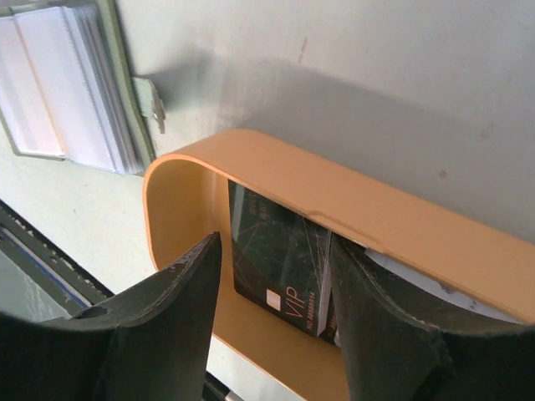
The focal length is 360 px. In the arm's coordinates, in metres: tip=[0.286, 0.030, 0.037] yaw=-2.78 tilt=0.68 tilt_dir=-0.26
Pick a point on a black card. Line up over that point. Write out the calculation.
Black card: pixel (280, 280)
Where the gripper would land: (284, 233)
Gap right in the picture: about -0.002 m
Gap up in the picture: about -0.029 m
Picture right, in the arm's axes = (cos(yaw), sin(yaw)) = (cos(-2.78), sin(-2.78)) = (-0.935, -0.354)
Picture up, in the arm's axes = (-sin(yaw), cos(yaw)) = (0.354, -0.935)
Move = gap right * picture right + gap up * picture up = -0.002 * (-0.935, -0.354) + (-0.029) * (0.354, -0.935) = (-0.008, 0.028) m
Target = tip + move = (0.286, 0.030) + (-0.008, 0.028) = (0.278, 0.058) m
Distance to move = sqrt((-0.008)^2 + 0.028^2) = 0.029 m
Lined up already (within 0.02 m)? 0.029 >= 0.02, so no
